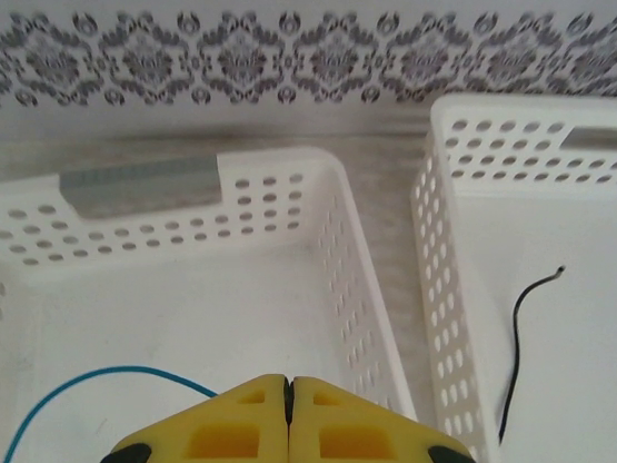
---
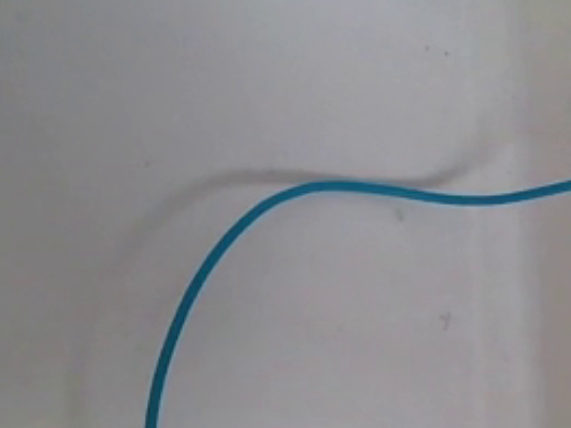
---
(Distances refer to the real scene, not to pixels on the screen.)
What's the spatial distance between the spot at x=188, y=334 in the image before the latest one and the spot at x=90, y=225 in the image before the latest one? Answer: 0.085 m
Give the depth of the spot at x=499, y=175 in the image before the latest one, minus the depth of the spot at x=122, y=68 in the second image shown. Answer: 0.156 m
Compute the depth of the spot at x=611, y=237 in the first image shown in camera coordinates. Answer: 0.315 m
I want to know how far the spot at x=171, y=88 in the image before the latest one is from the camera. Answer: 0.294 m
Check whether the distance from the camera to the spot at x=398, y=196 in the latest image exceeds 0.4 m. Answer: no
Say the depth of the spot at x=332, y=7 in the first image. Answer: 0.254 m
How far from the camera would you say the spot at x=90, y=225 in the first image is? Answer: 0.241 m
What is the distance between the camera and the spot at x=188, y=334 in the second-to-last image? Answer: 0.260 m
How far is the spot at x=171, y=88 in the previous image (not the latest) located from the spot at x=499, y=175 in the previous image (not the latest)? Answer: 0.233 m
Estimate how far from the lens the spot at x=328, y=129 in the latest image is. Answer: 0.163 m
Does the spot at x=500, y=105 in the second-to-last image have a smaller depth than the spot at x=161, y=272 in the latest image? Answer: no
